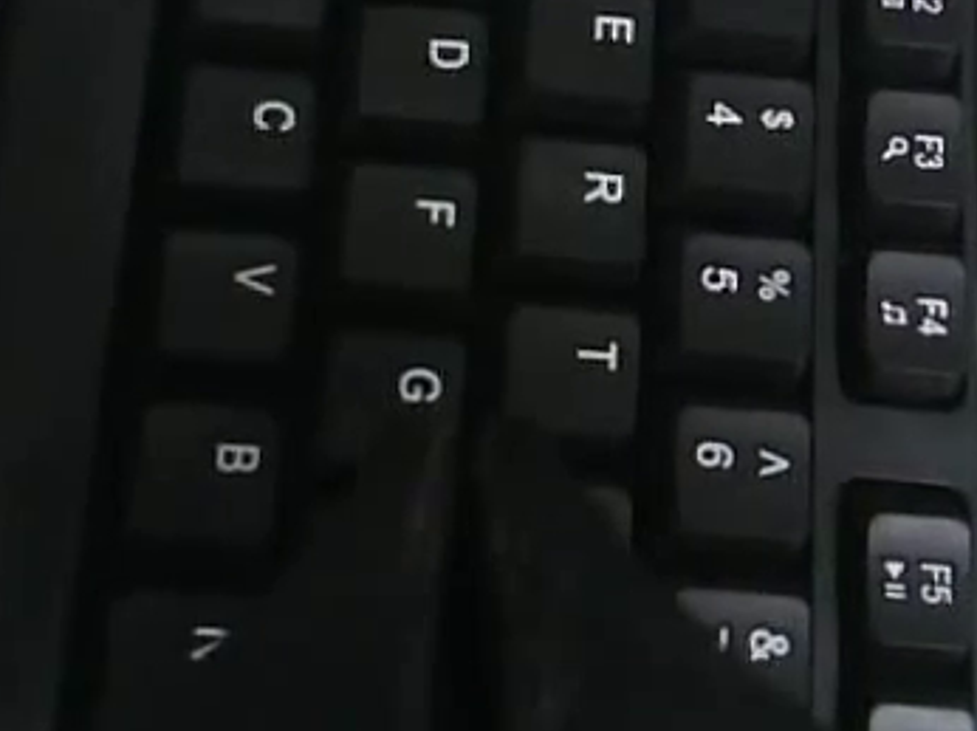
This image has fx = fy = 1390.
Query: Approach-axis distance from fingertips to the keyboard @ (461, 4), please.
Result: about 5.7 cm
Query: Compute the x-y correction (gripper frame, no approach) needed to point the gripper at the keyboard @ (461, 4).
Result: right 0.1 cm / up 3.9 cm
